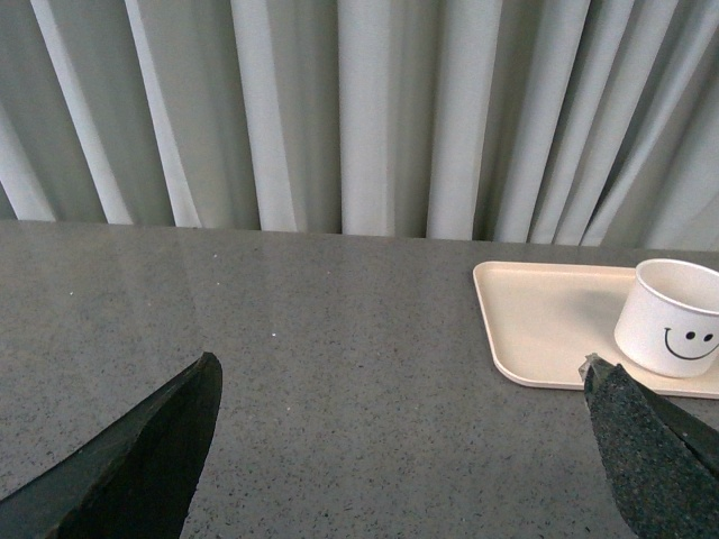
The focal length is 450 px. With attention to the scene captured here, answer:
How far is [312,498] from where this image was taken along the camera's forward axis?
32.4cm

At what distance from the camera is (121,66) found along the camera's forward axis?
0.608 metres

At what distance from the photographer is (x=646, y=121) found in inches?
22.61

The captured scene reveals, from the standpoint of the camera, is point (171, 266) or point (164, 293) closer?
point (164, 293)

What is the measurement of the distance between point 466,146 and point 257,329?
1.203 feet

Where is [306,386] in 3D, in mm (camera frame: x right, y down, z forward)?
(-50, 104, 422)

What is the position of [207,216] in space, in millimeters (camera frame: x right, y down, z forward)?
(-244, -96, 719)

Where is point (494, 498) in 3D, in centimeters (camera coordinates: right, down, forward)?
(9.9, 16.3, 32.6)

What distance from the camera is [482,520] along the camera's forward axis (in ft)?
1.020

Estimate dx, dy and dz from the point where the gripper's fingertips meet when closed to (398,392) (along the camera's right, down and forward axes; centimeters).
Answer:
(2.8, 8.7, 31.6)

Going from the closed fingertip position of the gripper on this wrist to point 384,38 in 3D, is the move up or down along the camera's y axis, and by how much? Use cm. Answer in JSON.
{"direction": "up", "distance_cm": 30.7}

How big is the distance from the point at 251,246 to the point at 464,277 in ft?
1.042

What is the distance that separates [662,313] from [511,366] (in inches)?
5.53

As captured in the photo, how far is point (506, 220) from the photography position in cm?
67.7

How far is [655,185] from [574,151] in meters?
0.159

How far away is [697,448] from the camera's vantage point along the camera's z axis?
0.233ft

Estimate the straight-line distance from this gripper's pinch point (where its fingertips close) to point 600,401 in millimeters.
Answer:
43

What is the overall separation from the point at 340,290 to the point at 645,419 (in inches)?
19.64

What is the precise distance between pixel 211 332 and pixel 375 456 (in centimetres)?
23.8

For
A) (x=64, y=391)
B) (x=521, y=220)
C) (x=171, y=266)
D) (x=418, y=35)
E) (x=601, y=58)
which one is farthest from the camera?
(x=521, y=220)

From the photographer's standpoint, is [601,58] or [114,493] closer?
[114,493]

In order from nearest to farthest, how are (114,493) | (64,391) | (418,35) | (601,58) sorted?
(114,493), (64,391), (601,58), (418,35)

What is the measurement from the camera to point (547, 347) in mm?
474

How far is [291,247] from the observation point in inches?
26.62

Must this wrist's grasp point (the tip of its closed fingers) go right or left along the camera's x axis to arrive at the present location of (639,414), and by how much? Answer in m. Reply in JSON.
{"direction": "right", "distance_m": 0.042}

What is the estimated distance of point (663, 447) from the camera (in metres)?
0.076

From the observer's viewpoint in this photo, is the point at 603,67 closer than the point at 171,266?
Yes
